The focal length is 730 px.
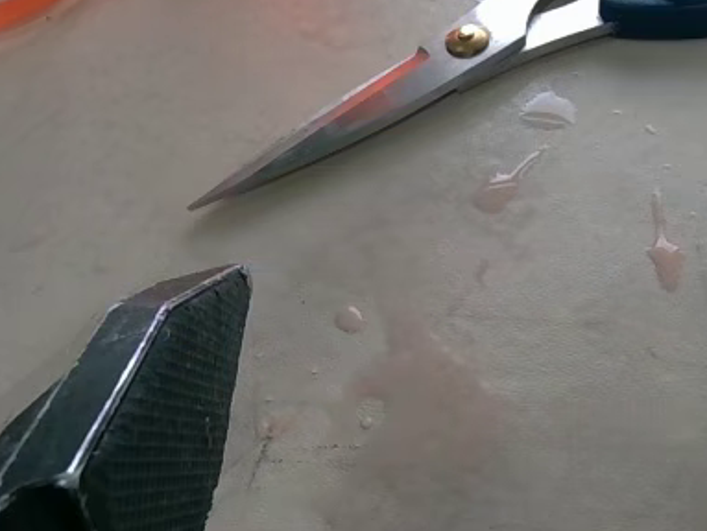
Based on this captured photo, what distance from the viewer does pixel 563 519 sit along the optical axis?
0.342 feet

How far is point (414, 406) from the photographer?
122 mm

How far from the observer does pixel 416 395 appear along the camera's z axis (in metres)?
0.123

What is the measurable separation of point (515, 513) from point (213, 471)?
4.7cm

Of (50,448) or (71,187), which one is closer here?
(50,448)

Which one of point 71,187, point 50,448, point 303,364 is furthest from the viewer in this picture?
point 71,187

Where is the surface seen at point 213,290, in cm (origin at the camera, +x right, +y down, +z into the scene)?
(-1.7, 0.3, 9.1)

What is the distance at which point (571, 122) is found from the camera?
14.9 centimetres

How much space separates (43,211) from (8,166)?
0.024 meters

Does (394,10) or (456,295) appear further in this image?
(394,10)

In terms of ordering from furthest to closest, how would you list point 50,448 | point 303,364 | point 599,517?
point 303,364
point 599,517
point 50,448

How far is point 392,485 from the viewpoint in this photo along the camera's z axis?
114 mm

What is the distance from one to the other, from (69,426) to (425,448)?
0.064 m

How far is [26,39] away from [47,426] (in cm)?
19.4

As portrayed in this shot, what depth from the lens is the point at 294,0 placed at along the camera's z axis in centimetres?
19.8

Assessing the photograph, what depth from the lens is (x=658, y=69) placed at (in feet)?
0.495

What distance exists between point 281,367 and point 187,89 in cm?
8.7

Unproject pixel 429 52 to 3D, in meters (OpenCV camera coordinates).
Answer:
(0.018, -0.049, 0.166)

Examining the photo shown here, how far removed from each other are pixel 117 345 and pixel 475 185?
9.0cm

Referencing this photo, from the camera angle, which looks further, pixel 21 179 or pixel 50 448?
pixel 21 179

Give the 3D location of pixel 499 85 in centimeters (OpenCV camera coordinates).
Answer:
(3.3, -4.0, 16.2)

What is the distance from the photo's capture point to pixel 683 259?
0.406 feet

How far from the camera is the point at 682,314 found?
0.385 ft
